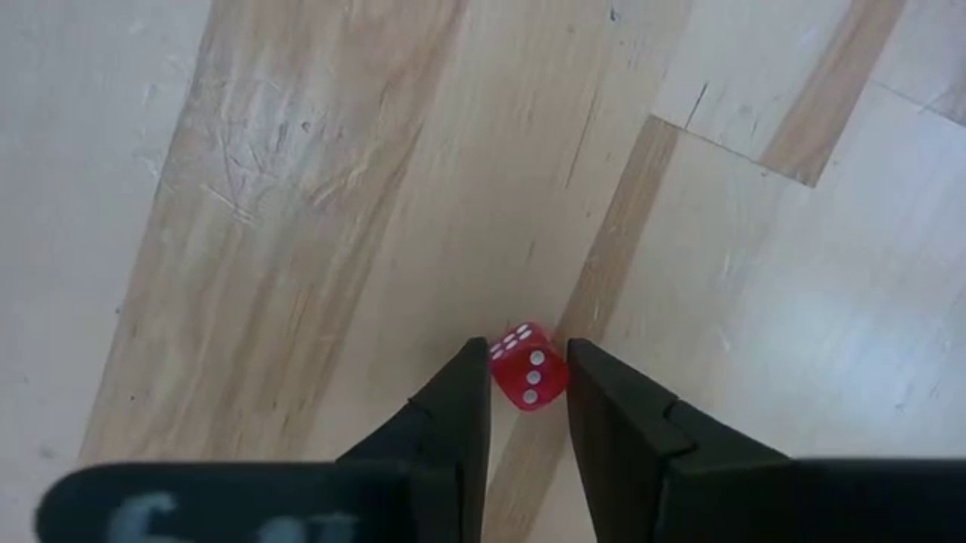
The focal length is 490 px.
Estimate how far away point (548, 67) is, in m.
0.101
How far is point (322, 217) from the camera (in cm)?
10.3
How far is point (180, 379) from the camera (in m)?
0.106
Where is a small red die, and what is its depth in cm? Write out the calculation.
Location: (532, 374)
Edges: (505, 333), (550, 402)
Apparent size = √((550 - 505)² + (402 - 333)²) = 82 px
Real size ≈ 1.8 cm
Depth = focal length · real size / apparent size = 490 · 1.8 / 82 = 10.8 cm
